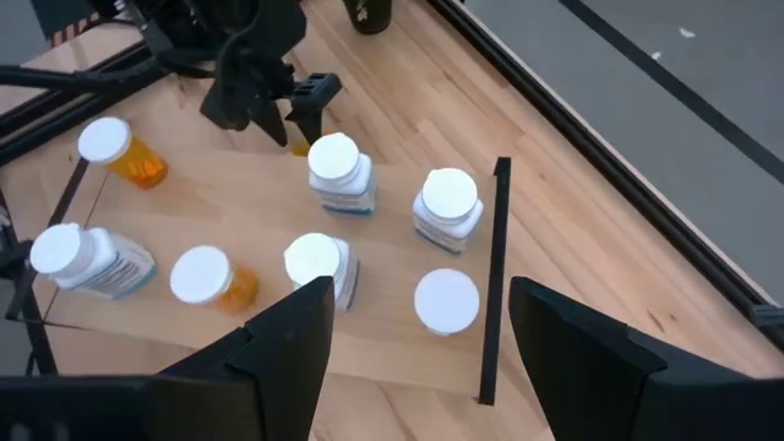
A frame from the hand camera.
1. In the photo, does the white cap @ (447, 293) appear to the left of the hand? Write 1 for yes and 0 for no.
0
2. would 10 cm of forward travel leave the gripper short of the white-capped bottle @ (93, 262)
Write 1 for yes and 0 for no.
1
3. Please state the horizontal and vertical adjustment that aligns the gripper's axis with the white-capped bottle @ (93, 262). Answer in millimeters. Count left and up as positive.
(+244, -84)
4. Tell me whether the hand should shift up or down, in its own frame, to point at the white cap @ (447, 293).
down
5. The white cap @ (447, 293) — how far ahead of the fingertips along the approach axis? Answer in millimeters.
148
